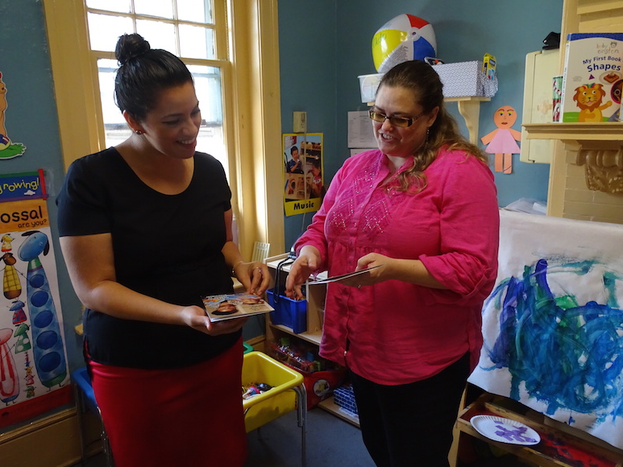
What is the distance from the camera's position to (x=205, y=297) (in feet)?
3.85

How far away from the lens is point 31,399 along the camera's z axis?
193 cm

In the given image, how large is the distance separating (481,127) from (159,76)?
1615 mm

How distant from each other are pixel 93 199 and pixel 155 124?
0.21 meters

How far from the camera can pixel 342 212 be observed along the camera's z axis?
129 cm

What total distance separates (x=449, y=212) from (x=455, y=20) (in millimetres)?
1513

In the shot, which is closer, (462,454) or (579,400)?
(579,400)

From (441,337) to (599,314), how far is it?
0.67 meters

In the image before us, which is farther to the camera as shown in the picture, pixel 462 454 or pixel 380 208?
pixel 462 454

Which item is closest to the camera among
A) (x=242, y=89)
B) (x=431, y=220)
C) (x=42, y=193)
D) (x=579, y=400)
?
(x=431, y=220)

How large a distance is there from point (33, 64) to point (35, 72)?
31mm

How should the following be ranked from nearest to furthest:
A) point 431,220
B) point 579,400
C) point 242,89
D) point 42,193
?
point 431,220, point 579,400, point 42,193, point 242,89

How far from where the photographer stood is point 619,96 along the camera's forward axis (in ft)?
4.57

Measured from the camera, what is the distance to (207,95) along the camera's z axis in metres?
2.45

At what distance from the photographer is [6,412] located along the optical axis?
1869 millimetres

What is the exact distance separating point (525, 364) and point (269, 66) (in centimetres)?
180

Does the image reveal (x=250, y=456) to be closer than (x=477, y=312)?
No

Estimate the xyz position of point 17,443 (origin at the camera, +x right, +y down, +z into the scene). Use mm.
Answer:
(-1183, 845, 1918)

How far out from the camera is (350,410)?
2.37 m

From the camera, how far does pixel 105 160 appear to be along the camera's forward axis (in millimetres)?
1078

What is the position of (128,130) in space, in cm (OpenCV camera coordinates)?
(-83, -47, 217)

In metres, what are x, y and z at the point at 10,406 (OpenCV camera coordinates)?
(-1.18, 0.68, 1.88)

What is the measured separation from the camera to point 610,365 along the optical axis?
1516mm
